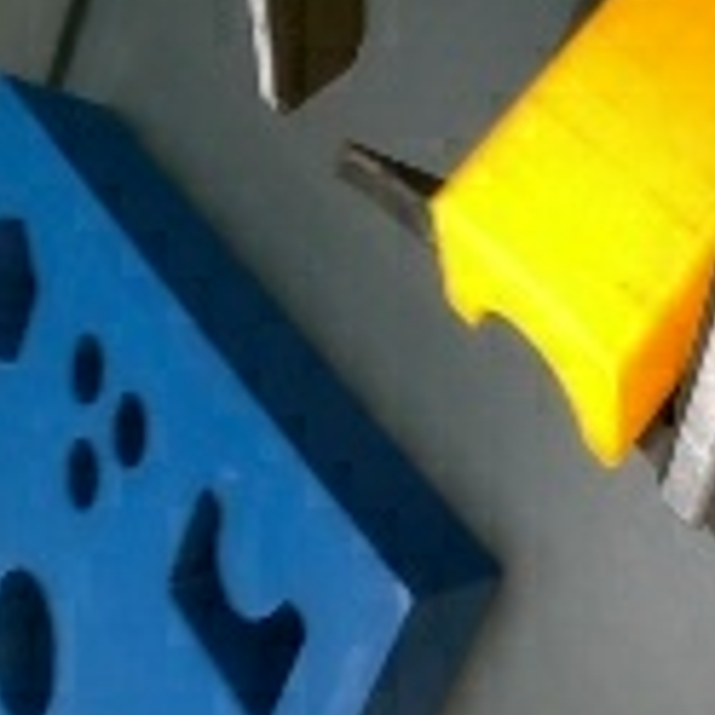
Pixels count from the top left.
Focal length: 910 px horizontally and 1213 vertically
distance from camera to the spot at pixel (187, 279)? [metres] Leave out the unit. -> 0.299
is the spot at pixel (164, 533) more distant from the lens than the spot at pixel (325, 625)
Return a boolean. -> true
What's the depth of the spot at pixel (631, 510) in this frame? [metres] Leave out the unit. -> 0.242
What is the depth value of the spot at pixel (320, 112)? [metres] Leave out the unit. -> 0.315
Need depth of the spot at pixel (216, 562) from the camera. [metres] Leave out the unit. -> 0.294
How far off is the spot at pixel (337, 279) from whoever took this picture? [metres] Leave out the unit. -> 0.308
